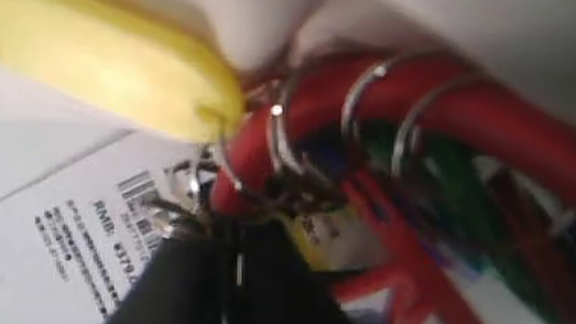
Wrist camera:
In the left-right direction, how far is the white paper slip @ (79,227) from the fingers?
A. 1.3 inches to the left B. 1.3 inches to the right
A. 1.3 inches to the left
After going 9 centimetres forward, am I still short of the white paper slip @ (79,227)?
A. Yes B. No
B. No
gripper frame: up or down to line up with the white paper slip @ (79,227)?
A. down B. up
A. down
